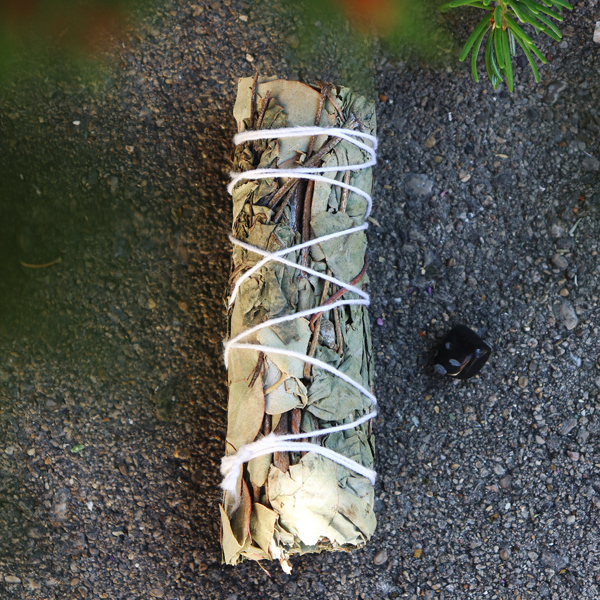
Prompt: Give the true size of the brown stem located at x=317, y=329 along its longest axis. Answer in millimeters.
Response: About 23 millimeters.

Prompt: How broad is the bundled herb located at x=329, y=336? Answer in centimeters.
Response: About 2.9 centimeters.

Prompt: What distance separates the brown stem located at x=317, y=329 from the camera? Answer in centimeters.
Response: About 15.2 centimeters.

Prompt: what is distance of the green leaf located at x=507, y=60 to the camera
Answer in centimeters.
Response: About 17.1 centimeters.

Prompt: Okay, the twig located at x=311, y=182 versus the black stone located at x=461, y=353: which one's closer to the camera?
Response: The twig.

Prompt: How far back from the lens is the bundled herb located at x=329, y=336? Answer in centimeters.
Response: About 15.5 centimeters.

